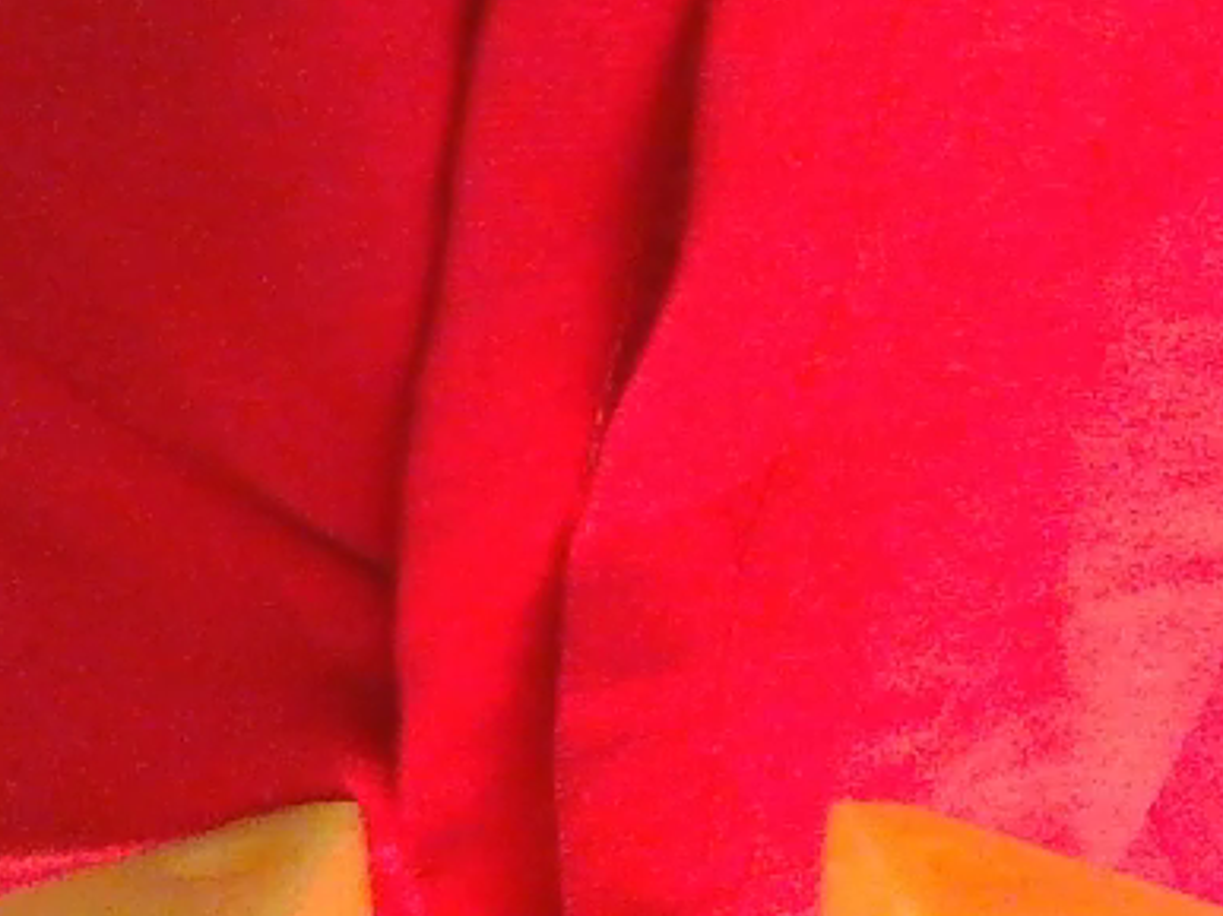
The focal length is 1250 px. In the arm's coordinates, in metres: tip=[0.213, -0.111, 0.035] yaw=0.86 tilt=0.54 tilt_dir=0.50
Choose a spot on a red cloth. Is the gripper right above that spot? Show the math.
Red cloth: pixel (495, 432)
Spot straight below the gripper: (504, 729)
Gap right in the picture ≈ 0.002 m
Gap up in the picture ≈ 0.028 m
Picture right, in the arm's axes = (cos(yaw), sin(yaw)) = (cos(0.86), sin(0.86)) = (0.652, 0.758)
Picture up, in the arm's axes = (-sin(yaw), cos(yaw)) = (-0.758, 0.652)
Move = gap right × picture right + gap up × picture up = 0.002 × (0.652, 0.758) + 0.028 × (-0.758, 0.652) = (-0.020, 0.020) m
Goal = tip + move = (0.213, -0.111) + (-0.020, 0.020) = (0.193, -0.091) m
Distance to move = √((-0.020)² + 0.020²) = 0.028 m
Lined up (within 0.02 m)? 0.028 ≥ 0.02, so no
